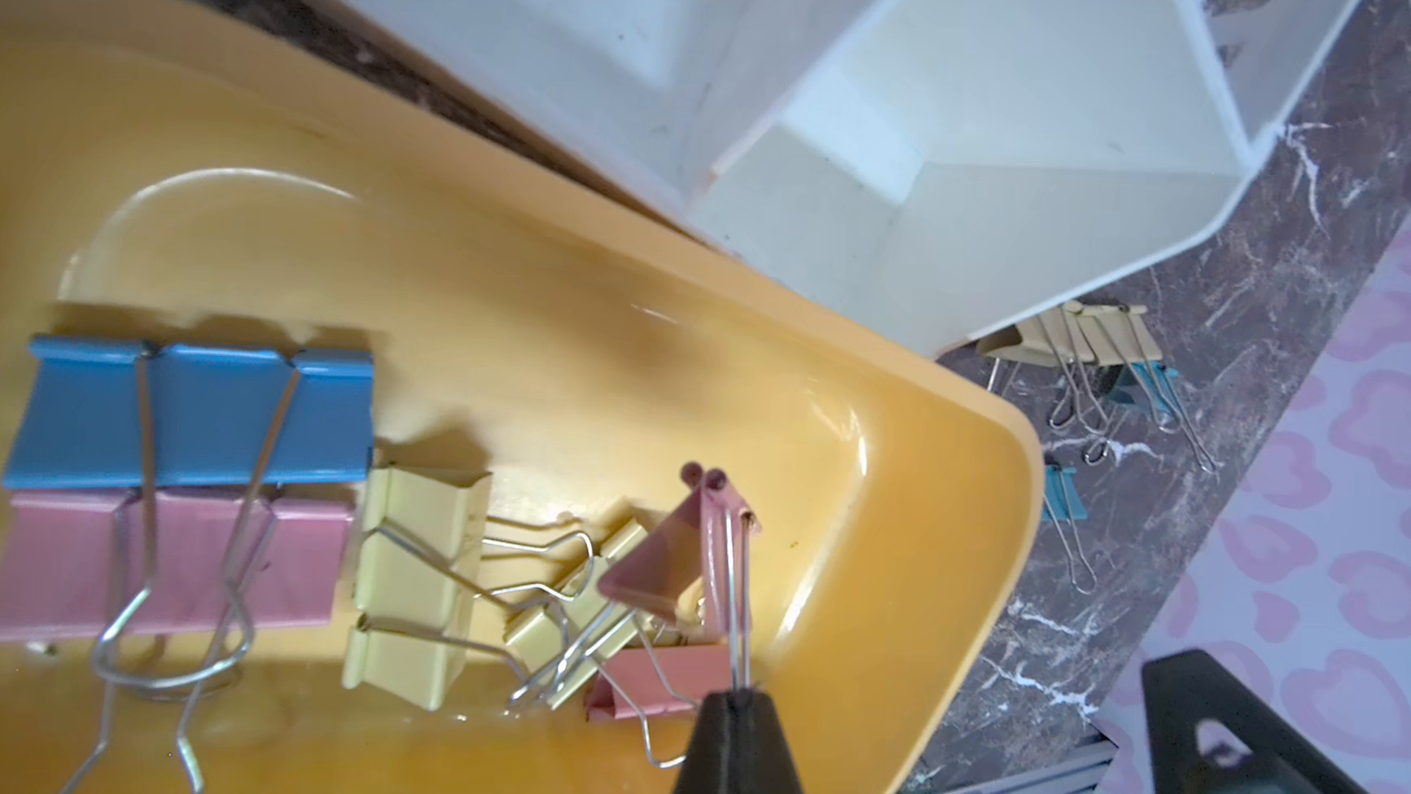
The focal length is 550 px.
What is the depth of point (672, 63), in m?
0.11
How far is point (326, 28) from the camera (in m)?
0.10
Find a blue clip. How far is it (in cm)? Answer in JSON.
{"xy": [214, 387], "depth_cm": 10.9}
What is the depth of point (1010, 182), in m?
0.15
